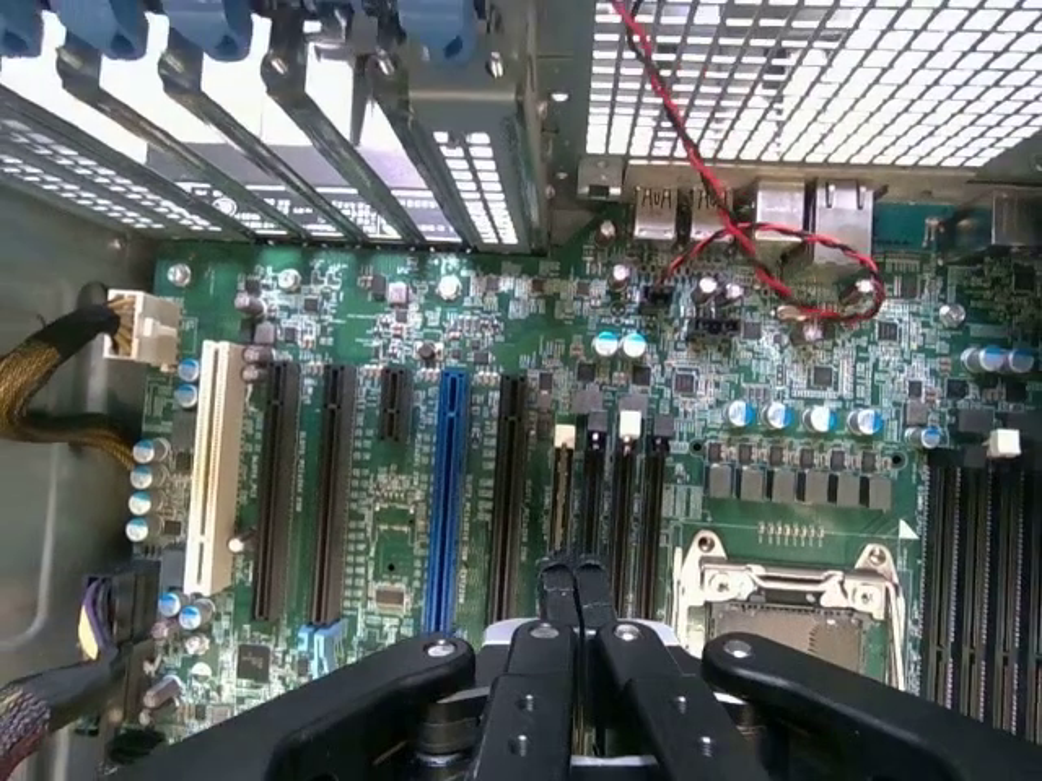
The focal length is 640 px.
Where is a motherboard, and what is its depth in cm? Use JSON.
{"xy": [381, 427], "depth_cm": 21.5}
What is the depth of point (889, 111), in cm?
15.0
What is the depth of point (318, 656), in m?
0.210
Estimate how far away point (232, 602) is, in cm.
22.7
